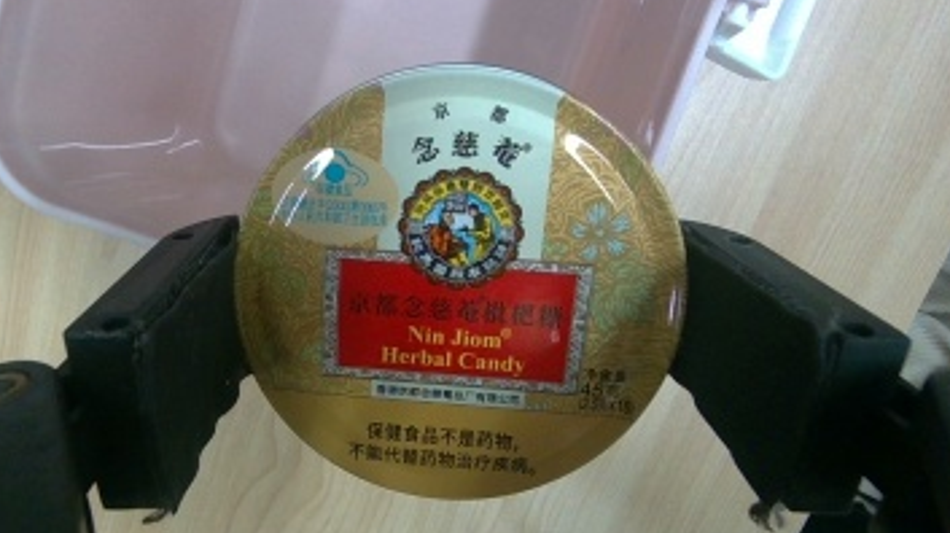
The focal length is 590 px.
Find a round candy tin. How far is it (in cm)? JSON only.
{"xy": [458, 265], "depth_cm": 8.4}
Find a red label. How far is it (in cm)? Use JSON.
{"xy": [421, 327], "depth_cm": 8.7}
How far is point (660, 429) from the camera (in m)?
0.267
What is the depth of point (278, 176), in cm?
8.4
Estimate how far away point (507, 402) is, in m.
0.089
